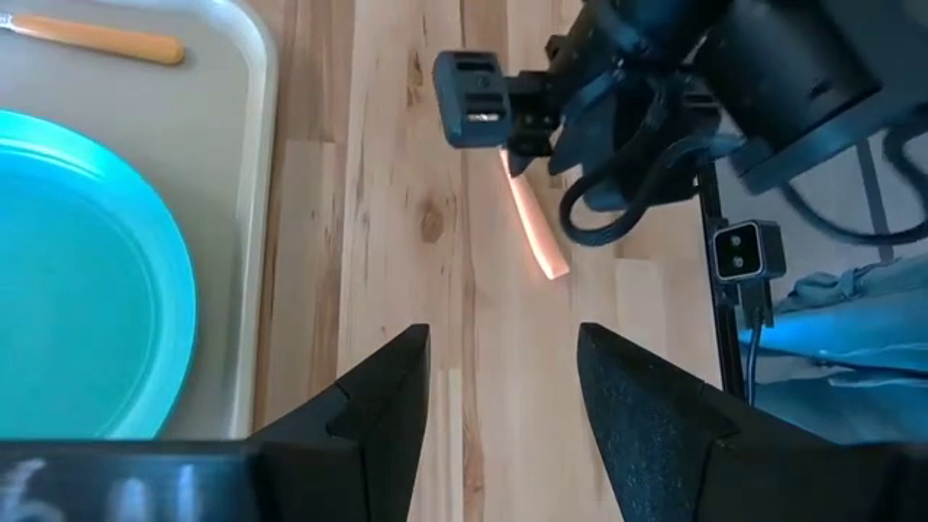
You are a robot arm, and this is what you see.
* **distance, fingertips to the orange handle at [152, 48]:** 36 centimeters
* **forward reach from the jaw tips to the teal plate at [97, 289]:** 17 centimeters
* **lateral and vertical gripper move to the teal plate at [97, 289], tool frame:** Left by 24 centimeters, down by 6 centimeters
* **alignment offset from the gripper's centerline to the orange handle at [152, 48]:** Left by 23 centimeters, up by 9 centimeters
